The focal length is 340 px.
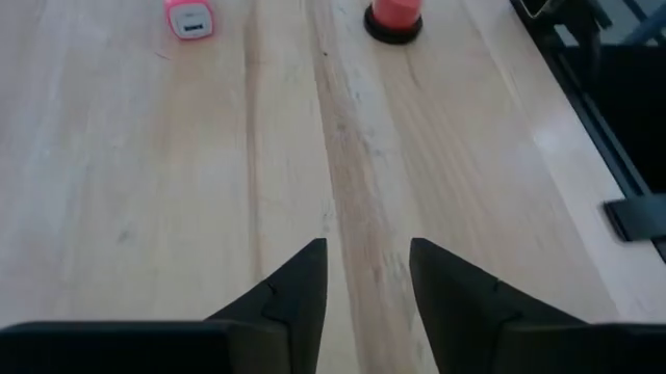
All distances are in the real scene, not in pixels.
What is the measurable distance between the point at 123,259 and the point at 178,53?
0.14 m

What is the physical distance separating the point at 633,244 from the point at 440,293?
18.7 cm

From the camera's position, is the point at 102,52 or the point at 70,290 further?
the point at 102,52

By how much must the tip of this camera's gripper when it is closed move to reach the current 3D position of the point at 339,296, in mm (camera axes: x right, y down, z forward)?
(-8, 33, 57)

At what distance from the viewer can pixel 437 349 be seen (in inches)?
3.36

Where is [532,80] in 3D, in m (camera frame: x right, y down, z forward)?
(0.147, -0.083, 0.251)

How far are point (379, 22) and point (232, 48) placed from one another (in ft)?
0.36

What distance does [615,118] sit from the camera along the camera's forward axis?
23.8 centimetres

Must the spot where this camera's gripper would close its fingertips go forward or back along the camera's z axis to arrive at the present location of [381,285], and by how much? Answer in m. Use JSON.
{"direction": "forward", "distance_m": 0.061}

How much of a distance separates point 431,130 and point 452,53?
0.08 m

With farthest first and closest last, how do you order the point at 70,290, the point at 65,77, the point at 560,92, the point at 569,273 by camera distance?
the point at 560,92, the point at 65,77, the point at 569,273, the point at 70,290

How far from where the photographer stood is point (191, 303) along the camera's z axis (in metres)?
0.16

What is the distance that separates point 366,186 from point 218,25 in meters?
0.16

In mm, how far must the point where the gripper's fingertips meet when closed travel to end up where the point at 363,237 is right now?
72

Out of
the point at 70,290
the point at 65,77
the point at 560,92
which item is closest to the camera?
the point at 70,290

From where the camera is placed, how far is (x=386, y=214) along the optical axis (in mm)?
189

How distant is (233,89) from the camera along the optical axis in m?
0.22

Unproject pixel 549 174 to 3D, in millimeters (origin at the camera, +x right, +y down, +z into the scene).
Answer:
(137, -11, 213)

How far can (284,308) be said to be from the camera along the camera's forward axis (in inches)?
2.46

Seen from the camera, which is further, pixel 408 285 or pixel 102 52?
pixel 102 52

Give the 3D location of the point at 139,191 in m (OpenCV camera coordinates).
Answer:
(-0.106, 0.000, 0.181)

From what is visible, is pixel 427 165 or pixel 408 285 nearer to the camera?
pixel 408 285

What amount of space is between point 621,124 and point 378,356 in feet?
0.77

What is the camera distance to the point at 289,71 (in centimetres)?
23.0

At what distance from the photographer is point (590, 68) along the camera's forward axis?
25.6 cm

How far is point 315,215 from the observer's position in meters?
0.18

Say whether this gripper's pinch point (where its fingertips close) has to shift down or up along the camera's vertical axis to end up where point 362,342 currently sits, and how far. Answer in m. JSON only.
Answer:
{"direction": "down", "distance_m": 0.052}
